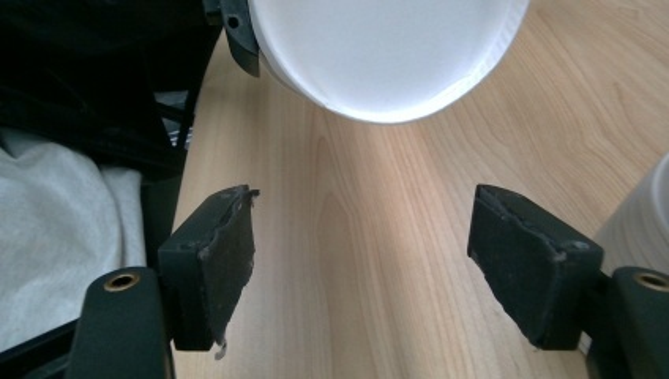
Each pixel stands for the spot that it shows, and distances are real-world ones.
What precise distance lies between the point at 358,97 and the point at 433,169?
18.8cm

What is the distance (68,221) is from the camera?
0.888ft

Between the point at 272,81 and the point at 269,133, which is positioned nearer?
the point at 269,133

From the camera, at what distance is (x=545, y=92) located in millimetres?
264

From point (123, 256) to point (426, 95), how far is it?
27.4cm

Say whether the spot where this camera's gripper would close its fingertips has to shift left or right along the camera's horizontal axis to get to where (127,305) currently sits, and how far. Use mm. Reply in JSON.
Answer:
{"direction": "left", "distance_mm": 44}

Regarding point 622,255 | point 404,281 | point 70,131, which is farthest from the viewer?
point 70,131

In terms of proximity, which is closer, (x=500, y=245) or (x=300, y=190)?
(x=500, y=245)

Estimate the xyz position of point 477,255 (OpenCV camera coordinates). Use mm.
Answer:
(41, 19, 98)

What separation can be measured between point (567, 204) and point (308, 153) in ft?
0.599

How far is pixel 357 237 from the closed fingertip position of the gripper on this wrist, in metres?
0.117

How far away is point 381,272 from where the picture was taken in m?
0.209

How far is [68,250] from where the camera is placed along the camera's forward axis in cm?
25.4

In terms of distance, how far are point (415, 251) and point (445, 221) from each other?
2.8 cm

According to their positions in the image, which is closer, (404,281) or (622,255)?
(622,255)

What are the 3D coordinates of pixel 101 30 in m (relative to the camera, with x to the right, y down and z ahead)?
(-0.188, -0.128, 0.276)

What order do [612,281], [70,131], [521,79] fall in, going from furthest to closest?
[70,131] → [521,79] → [612,281]

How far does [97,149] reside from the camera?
32.0 centimetres

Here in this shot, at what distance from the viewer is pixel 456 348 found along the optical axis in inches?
6.95

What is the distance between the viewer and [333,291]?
209 millimetres

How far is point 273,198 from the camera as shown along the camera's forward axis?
0.261 metres

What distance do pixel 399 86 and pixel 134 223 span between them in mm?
284

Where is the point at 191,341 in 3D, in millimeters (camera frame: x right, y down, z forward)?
(-29, 31, 70)

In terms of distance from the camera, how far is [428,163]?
249 mm

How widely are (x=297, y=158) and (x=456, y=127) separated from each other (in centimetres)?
12.7

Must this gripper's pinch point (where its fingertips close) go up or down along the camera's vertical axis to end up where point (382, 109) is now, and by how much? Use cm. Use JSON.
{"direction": "up", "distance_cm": 2.3}

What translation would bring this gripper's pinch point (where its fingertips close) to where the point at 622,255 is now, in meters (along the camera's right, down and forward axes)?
(0.094, 0.017, 0.008)
